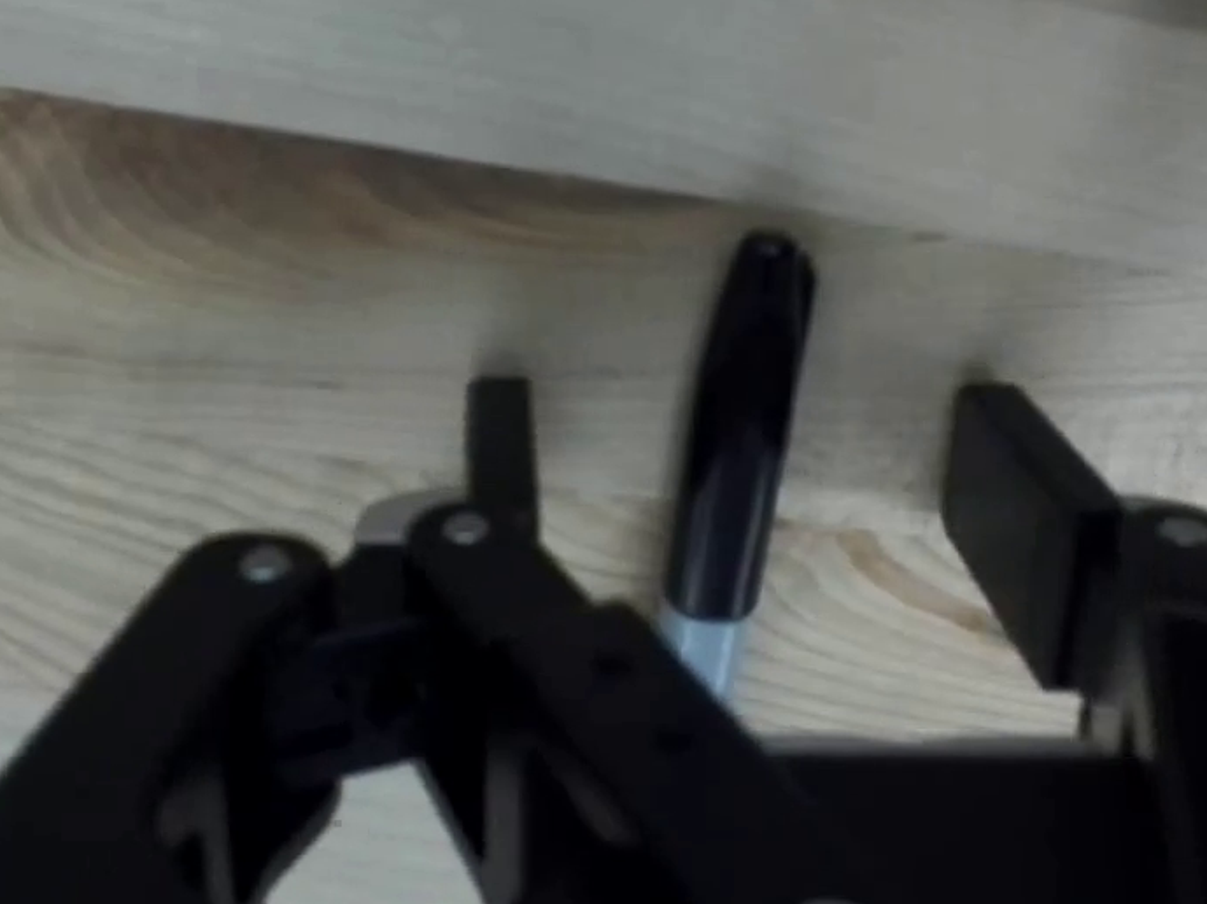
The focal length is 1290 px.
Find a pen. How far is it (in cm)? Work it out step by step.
Pixel: (726, 531)
Edges: (682, 453), (783, 471)
Apparent size = √((783 - 682)² + (471 - 453)²) = 103 px
Real size ≈ 1.3 cm
Distance = focal length · real size / apparent size = 1290 · 1.3 / 103 = 16.3 cm
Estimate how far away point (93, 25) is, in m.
0.146
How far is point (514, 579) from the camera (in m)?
0.114
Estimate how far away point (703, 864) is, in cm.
7.4
